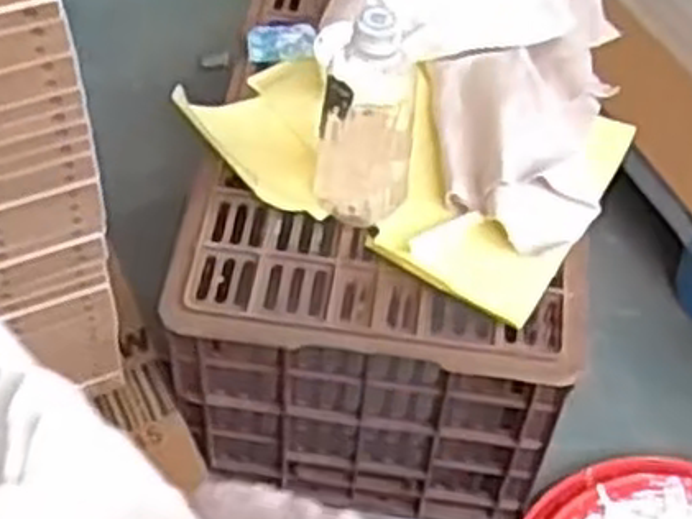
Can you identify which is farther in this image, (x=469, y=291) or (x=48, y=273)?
(x=469, y=291)

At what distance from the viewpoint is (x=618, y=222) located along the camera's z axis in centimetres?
110.8

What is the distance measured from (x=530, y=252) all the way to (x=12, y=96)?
1.242 feet

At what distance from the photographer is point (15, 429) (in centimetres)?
33.8

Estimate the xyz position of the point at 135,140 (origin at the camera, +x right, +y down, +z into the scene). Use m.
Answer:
(-0.234, -0.133, 1.245)

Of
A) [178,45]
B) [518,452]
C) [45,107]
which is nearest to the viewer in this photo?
[45,107]

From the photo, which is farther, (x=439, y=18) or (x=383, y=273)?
(x=439, y=18)

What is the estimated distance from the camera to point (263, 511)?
0.343m

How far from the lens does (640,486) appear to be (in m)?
0.947

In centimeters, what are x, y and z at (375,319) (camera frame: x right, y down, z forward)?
(2.1, 4.2, 78.0)

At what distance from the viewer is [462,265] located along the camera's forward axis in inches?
31.14

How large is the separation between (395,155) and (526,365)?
0.172 metres

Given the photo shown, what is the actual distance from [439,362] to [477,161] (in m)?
0.157

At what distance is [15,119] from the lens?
1.974 ft

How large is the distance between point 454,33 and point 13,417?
2.027 ft

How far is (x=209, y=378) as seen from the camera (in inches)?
32.96

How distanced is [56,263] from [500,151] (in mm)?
325

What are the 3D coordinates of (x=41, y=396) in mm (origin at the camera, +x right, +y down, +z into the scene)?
(-93, 42, 347)

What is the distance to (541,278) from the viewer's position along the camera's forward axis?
0.791 metres

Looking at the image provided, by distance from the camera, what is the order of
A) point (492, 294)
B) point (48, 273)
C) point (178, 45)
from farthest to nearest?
point (178, 45) → point (492, 294) → point (48, 273)

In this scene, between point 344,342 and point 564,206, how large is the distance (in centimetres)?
19.0

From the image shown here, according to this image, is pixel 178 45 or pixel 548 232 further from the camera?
pixel 178 45

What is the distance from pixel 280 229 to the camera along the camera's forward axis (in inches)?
32.46
